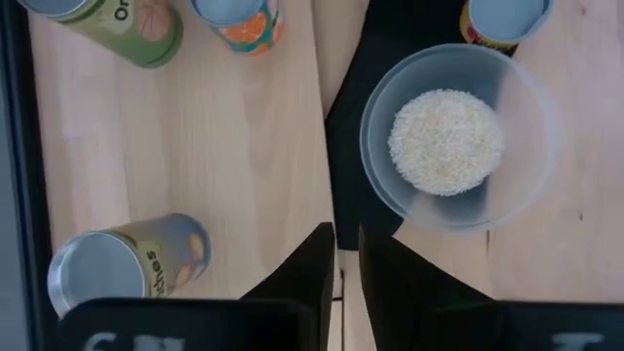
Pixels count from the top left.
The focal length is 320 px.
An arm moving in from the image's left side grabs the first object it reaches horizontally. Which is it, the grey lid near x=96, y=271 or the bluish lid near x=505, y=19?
the grey lid
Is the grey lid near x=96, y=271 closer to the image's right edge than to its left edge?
no
